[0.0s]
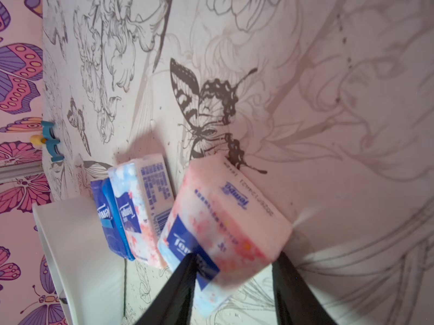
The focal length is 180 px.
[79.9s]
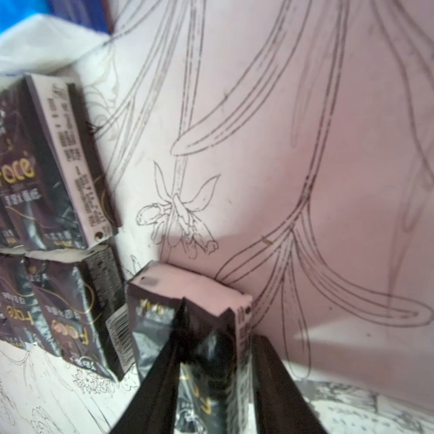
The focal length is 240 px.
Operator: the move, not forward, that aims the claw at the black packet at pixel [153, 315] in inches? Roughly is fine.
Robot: left by 1 inch / up by 1 inch
